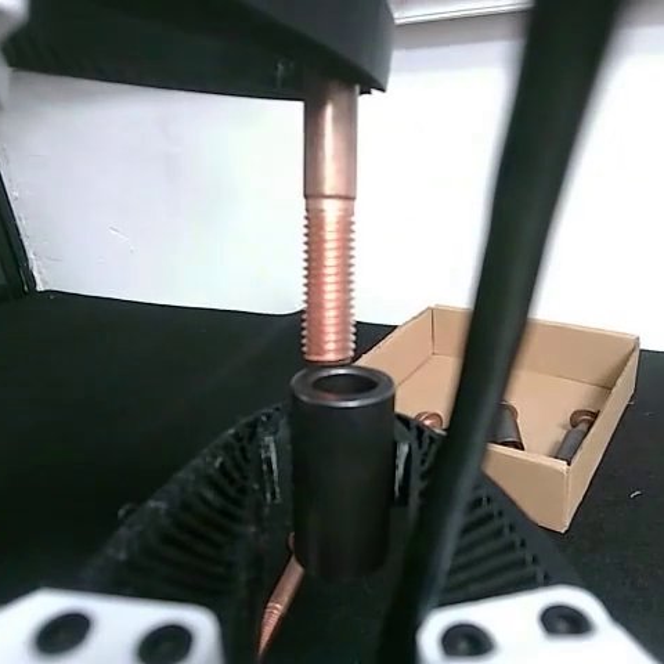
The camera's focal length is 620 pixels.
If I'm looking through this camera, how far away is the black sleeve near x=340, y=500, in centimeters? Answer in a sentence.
Relative to the camera, the black sleeve near x=340, y=500 sits at a depth of 11.4 centimeters.
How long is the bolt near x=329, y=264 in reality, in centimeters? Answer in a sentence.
The longest measurement of the bolt near x=329, y=264 is around 5.0 centimeters.
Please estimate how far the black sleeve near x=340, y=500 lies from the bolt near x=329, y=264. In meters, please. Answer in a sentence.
Between the black sleeve near x=340, y=500 and the bolt near x=329, y=264, the distance is 0.043 meters.
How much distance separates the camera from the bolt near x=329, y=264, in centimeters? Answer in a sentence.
The estimated depth of the bolt near x=329, y=264 from the camera is 11.4 centimeters.
